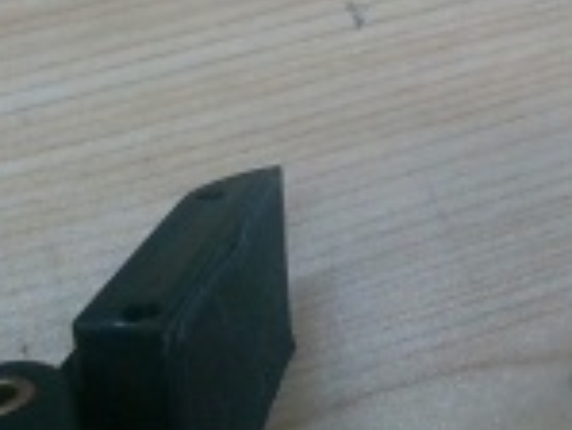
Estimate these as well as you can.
1. Quick sanity check: the surface at (462, 190) more than 15 centimeters out from the camera?
No.
2. Report the depth value at the surface at (466, 286).
11.1 centimeters.
3. Between the surface at (182, 305) and the surface at (374, 24), which is at greater depth?
The surface at (374, 24).
4. Which has the lower depth value, the surface at (32, 339) or the surface at (147, 270)?
The surface at (147, 270).
5. 9 centimeters: is the surface at (527, 117) farther than that from the camera?
Yes.
6. What is the distance between the surface at (182, 305) and the surface at (466, 286), measured point to point?
5.0 centimeters.
7. Please compute the straight-line distance between the surface at (147, 270) and the surface at (462, 190).
5.4 centimeters.
